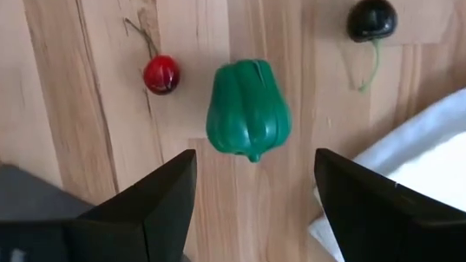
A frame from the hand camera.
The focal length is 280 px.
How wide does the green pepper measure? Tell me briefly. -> About 45 millimetres.
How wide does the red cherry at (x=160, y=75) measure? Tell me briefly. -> About 22 millimetres.
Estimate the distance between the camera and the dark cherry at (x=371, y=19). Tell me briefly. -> The depth is 150 millimetres.
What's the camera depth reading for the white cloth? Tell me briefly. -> 167 millimetres.
